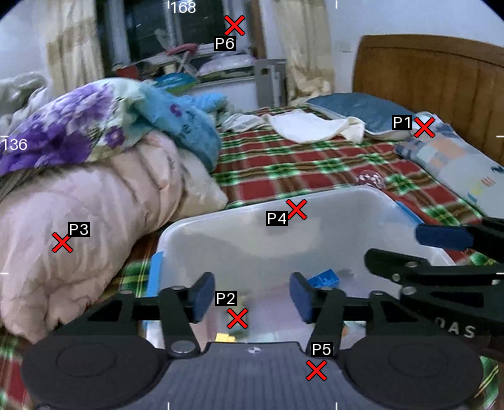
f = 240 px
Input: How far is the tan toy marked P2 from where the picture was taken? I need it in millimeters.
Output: 284 mm
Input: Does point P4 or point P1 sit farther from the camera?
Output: point P1
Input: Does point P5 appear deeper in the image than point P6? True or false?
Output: false
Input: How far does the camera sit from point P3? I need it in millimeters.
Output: 265 mm
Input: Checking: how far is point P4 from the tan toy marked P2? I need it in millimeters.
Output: 156 mm
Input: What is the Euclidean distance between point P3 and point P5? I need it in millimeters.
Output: 369 mm
